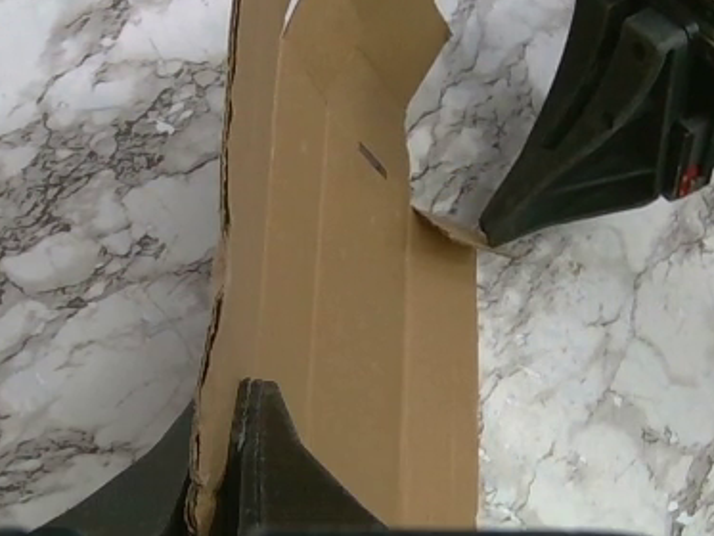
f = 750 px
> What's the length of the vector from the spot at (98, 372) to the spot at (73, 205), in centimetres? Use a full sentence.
Taking depth into account, the spot at (98, 372) and the spot at (73, 205) are 7.3 cm apart.
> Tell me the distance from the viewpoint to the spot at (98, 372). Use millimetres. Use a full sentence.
The camera is separated from the spot at (98, 372) by 301 mm.
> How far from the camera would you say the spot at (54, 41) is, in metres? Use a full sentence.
From the viewpoint of this photo, the spot at (54, 41) is 0.328 m away.
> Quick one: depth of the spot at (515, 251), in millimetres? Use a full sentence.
Looking through the camera, the spot at (515, 251) is about 429 mm away.
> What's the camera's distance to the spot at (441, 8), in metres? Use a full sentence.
The spot at (441, 8) is at a depth of 0.448 m.
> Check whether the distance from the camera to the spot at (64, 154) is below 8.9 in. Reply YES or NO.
NO
